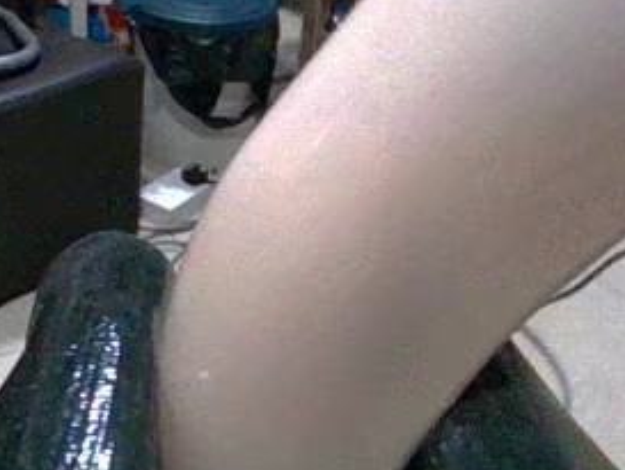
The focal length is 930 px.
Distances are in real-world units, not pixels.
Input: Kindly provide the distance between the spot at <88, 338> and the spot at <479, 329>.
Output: ~2.8 centimetres
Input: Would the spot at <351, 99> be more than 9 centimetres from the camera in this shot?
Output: nope
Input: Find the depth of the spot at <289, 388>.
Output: ~6.4 centimetres
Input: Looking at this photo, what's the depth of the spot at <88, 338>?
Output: ~6.7 centimetres
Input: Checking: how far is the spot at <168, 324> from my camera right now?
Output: ~7.0 centimetres
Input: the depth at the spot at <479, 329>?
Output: ~6.5 centimetres
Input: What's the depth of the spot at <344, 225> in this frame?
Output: ~6.1 centimetres
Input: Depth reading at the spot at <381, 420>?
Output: ~6.6 centimetres
